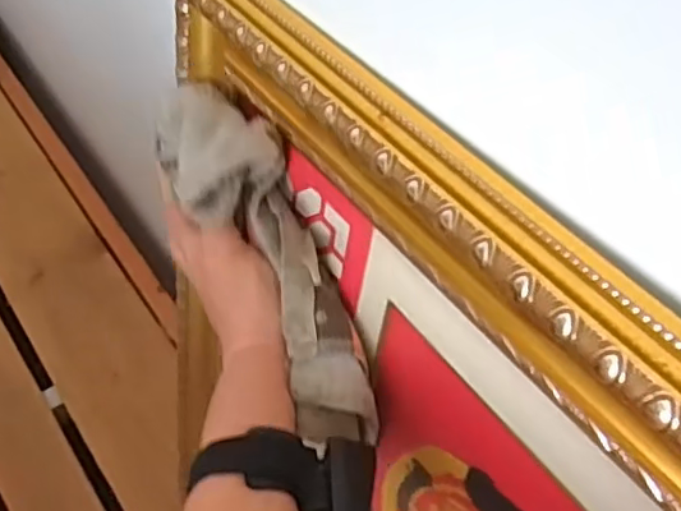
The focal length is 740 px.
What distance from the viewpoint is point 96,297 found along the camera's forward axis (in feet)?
3.482

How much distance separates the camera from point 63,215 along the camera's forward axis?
1144mm

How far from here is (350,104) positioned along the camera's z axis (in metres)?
0.365

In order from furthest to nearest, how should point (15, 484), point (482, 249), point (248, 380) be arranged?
1. point (15, 484)
2. point (248, 380)
3. point (482, 249)

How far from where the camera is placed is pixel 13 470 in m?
0.916

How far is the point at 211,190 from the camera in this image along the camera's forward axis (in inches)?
16.74

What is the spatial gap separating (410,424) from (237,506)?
0.416 ft

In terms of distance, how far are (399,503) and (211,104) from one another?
28.8 cm

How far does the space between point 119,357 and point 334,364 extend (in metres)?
0.673

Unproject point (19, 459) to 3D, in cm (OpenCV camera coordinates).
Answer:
(-39.9, 25.3, 92.3)

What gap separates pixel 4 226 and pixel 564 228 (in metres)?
1.030

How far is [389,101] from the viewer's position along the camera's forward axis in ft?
1.193

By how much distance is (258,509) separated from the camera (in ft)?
1.153

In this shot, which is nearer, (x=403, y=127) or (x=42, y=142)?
(x=403, y=127)

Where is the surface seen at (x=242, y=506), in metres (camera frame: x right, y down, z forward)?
(-0.047, 0.119, 0.351)

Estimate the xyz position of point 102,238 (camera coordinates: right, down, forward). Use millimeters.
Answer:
(-361, -26, 1125)

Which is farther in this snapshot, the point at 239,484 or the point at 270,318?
the point at 270,318

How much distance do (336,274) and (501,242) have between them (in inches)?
6.62

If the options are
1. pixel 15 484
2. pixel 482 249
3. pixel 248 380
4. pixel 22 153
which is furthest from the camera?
pixel 22 153

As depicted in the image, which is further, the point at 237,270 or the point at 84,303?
the point at 84,303

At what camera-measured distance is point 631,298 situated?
274 mm

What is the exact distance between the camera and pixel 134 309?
1.063 metres

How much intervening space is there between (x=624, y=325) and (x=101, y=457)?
82.2 cm
